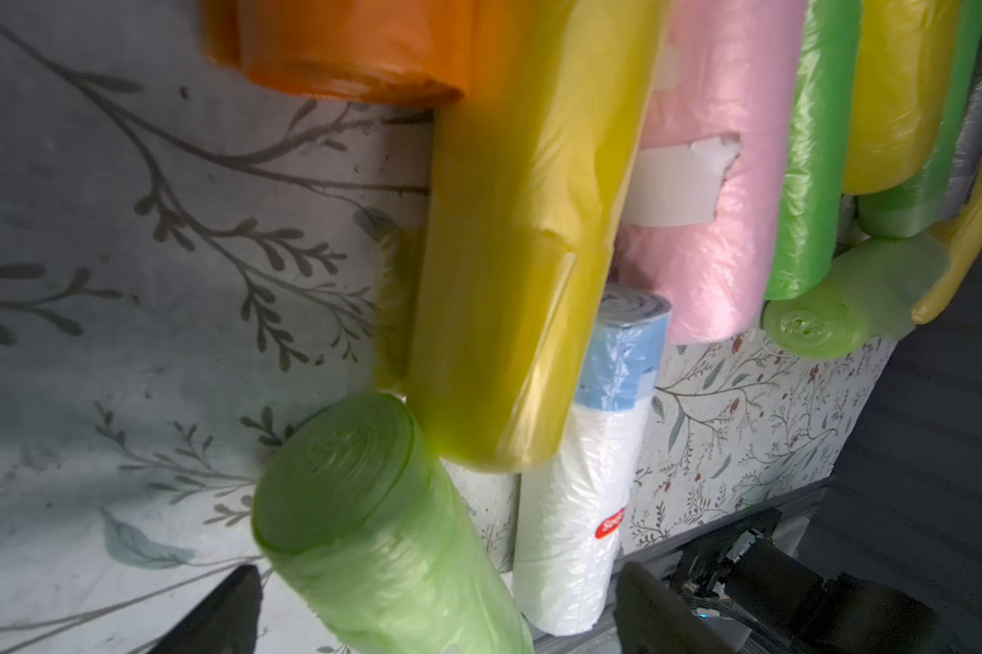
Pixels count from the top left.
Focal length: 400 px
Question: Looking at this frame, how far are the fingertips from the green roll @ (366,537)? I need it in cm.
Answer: 2.2cm

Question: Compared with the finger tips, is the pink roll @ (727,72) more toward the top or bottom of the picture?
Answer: Top

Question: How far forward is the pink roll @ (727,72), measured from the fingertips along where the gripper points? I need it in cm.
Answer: 5.9cm

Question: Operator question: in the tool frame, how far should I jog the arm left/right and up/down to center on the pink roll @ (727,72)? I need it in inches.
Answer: 2.9in to the right, 4.0in up

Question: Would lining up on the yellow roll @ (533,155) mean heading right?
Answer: Yes

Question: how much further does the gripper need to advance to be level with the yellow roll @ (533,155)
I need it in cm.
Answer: 2.8cm

